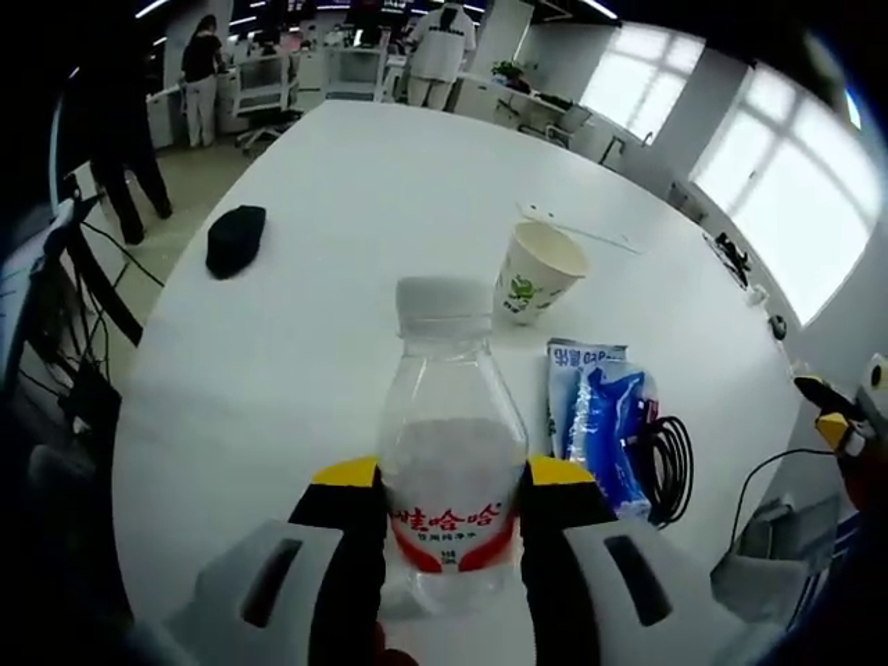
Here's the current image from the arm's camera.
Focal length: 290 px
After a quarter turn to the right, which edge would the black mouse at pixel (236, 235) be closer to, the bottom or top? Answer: top
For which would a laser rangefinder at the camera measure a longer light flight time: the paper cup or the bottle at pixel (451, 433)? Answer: the paper cup
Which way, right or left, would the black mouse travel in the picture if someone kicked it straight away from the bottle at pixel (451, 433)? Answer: left
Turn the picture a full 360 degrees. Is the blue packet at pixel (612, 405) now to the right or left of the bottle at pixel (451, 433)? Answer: right
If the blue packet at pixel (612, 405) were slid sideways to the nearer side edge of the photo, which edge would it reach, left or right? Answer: right
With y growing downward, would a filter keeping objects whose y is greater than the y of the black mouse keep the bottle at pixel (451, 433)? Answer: yes
